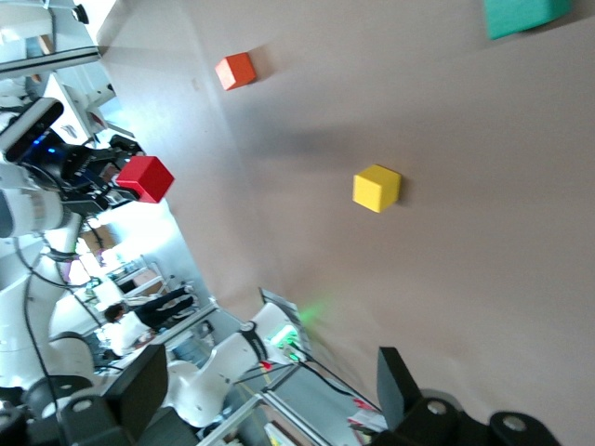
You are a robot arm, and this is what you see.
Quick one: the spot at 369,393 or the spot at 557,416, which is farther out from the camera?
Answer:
spot at 369,393
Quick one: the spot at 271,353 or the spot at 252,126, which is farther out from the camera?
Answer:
spot at 271,353
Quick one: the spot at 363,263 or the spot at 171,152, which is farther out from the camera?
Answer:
spot at 171,152
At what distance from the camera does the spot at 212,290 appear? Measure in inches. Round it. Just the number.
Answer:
66
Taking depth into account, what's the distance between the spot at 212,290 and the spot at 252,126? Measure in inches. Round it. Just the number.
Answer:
42
